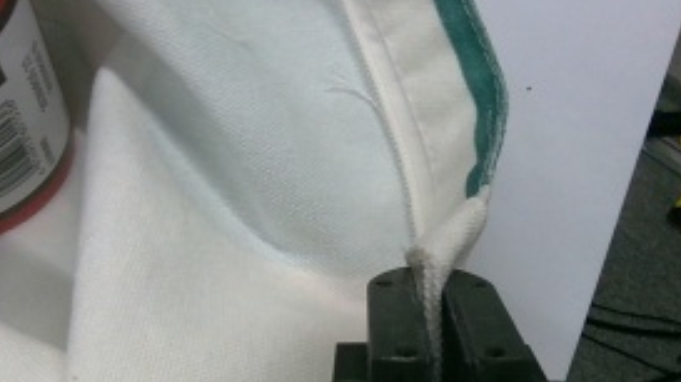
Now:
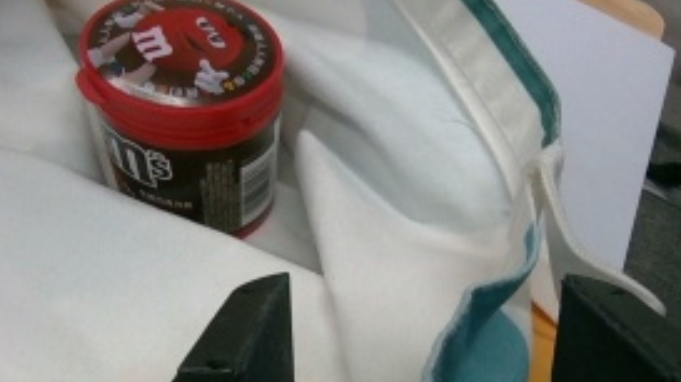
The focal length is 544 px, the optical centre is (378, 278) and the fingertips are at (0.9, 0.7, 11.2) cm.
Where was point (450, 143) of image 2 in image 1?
[336, 128]
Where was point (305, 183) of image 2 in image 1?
[86, 165]
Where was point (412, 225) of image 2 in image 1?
[263, 251]
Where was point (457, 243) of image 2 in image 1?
[326, 290]
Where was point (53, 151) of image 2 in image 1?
out of view
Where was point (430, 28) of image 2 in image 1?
out of view
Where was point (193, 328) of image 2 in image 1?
out of view
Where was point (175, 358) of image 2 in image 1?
out of view
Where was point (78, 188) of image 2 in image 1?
out of view
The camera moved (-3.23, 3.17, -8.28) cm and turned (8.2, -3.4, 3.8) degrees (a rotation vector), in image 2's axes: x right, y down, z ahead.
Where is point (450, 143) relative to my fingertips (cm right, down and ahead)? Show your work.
In image 1: (336, 128)
Lens distortion: small
Corrected for the turn = (336, 128) rotated by (-8.2, 3.4, -3.8) degrees = (362, 211)
Disparity in x = 362 - 450 = -88 px
Pixels from centre = 362 - 378 = -16 px
Depth = (focal length · move right - pixels from centre · move ahead) / disparity = (544 · (-3.23) - (-16) · (-8.28)) / (-88) = (-1757.12 - 132.48) / (-88) = -1889.6 / (-88) = 21.5 cm
Right of the camera = (x - centre x) · depth / focal length = (450 - 378) · 21.5 / 544 = 2.8 cm
Down from the camera = (y - centre y) · depth / focal length = (143 - 278) · 21.5 / 544 = -5.3 cm
Offset = (right, down, depth) - fingertips = (2.8, -5.3, 21.5) - (0.9, 0.7, 11.2) = (1.9, -6.0, 10.3) cm
If I closed now, would that point be between the fingertips? no
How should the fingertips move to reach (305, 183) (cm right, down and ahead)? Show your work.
In image 1: (86, 165)
Lens distortion: small
Corrected for the turn = (86, 165) rotated by (-8.2, 3.4, -3.8) degrees = (127, 264)
Disparity in x = 127 - 305 = -178 px
Pixels from centre = 127 - 378 = -251 px
Depth = (focal length · move right - pixels from centre · move ahead) / disparity = (544 · (-3.23) - (-251) · (-8.28)) / (-178) = (-1757.12 - 2078.28) / (-178) = -3835.4 / (-178) = 21.5 cm
Right of the camera = (x - centre x) · depth / focal length = (305 - 378) · 21.5 / 544 = -2.9 cm
Down from the camera = (y - centre y) · depth / focal length = (183 - 278) · 21.5 / 544 = -3.8 cm
Offset = (right, down, depth) - fingertips = (-2.9, -3.8, 21.5) - (0.9, 0.7, 11.2) = (-3.8, -4.5, 10.3) cm
If I closed now, would that point be between the fingertips? no
